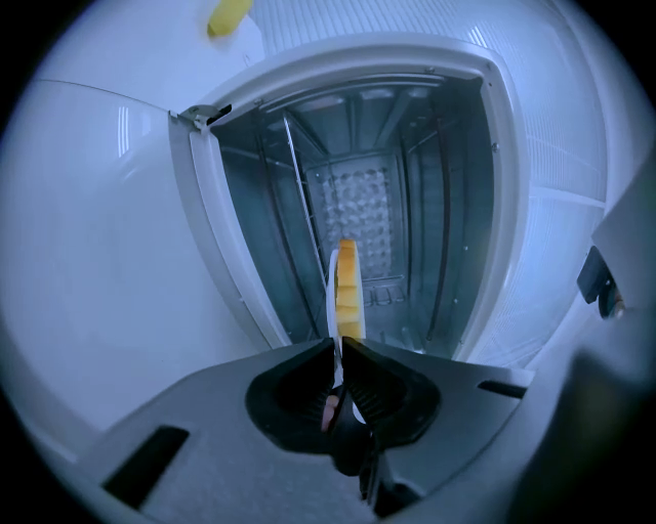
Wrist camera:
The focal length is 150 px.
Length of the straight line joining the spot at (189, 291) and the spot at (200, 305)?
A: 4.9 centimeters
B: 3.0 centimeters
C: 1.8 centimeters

C: 1.8 centimeters

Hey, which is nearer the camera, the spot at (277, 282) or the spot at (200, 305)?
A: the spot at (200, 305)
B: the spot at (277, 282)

A: the spot at (200, 305)

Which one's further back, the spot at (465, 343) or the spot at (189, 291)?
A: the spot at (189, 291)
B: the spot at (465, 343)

B: the spot at (465, 343)

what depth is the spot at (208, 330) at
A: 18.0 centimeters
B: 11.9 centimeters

B: 11.9 centimeters

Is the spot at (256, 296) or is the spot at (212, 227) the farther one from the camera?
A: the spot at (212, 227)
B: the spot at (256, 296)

B: the spot at (256, 296)

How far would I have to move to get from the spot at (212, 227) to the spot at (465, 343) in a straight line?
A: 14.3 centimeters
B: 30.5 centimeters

B: 30.5 centimeters

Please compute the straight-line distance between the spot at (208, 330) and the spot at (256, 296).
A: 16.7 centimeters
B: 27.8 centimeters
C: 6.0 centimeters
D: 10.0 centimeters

C: 6.0 centimeters

